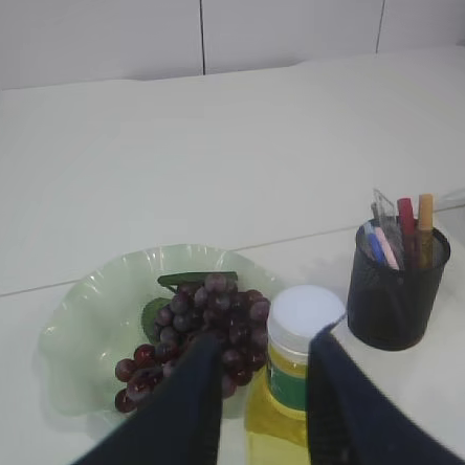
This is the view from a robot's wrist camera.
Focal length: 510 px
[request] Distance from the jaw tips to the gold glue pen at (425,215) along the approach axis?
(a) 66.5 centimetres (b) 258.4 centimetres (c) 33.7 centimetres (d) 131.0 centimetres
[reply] c
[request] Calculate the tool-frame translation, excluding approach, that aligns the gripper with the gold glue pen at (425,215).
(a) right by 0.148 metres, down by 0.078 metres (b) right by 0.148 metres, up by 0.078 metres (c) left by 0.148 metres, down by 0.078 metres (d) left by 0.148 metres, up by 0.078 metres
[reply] a
